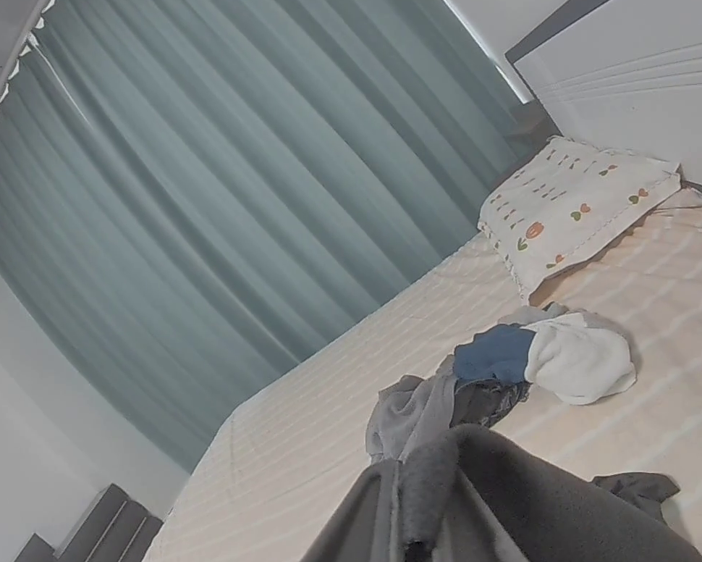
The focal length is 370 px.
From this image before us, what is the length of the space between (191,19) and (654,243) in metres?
1.998

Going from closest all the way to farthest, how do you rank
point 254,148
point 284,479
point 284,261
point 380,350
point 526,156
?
point 284,479, point 380,350, point 526,156, point 254,148, point 284,261

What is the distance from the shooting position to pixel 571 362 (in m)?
0.451

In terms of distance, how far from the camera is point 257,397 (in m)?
1.805

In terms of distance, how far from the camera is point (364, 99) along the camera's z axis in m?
1.517

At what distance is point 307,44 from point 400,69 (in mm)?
425

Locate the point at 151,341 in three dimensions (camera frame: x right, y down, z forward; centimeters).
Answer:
(-127.8, 38.6, 227.4)

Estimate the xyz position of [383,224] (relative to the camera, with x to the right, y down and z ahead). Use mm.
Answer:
(150, -258, 1716)

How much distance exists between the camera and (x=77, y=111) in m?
1.769

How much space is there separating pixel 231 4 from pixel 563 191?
5.316ft

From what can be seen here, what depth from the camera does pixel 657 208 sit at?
0.605 m

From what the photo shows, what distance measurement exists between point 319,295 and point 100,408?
81.50 inches

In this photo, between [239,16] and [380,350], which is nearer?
[380,350]

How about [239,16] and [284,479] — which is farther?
[239,16]

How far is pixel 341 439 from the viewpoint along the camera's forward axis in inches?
35.60

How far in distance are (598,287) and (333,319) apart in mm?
1468

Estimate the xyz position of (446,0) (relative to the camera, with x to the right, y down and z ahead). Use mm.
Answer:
(364, -1159, 1283)

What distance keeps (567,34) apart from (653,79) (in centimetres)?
25.5

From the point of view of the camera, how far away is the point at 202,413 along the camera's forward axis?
2.447 m

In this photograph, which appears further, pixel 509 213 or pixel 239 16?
pixel 239 16

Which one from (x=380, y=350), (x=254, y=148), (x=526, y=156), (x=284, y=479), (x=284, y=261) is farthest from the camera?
(x=284, y=261)

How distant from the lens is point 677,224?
544 mm

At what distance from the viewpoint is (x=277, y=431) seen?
1258 mm
